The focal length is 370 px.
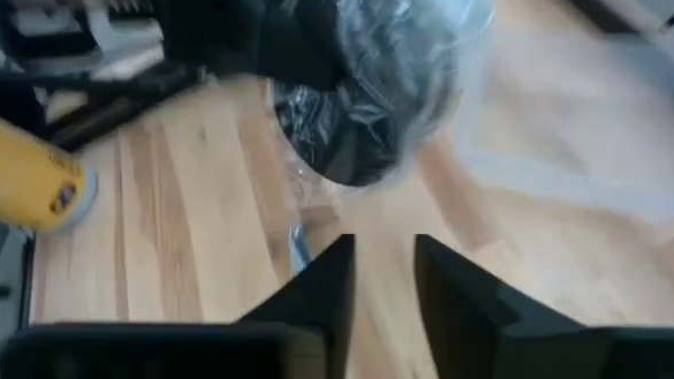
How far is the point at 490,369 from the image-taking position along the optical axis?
6.0 cm

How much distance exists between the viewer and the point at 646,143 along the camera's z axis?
30.9 cm

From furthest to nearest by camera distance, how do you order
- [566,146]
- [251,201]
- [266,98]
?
[266,98]
[251,201]
[566,146]

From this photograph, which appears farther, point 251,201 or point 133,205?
point 133,205

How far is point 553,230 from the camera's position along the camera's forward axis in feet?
1.019

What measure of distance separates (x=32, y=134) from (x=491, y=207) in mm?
667

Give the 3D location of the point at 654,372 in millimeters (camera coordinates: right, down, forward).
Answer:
(31, 18, 35)

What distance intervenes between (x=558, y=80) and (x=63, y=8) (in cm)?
39.1

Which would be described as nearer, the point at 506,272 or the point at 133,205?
the point at 506,272

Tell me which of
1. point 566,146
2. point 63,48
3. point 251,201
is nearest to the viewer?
point 63,48

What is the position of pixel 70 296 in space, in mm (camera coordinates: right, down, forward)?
(-320, 129, 460)

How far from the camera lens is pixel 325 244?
377 mm

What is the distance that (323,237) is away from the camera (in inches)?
15.00

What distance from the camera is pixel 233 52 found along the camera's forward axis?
16.8 cm

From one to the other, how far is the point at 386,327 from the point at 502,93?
0.258m

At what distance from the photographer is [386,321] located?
32.8 centimetres

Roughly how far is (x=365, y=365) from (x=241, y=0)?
28.9cm

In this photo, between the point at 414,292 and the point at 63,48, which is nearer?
the point at 63,48

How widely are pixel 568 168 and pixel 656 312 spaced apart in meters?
0.128

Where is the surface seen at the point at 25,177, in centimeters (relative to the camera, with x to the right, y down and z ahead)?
(-36.0, -1.3, 44.3)

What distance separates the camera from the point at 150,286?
0.428 meters

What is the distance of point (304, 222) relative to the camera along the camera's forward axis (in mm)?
395

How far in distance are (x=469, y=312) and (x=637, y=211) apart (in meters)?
0.318
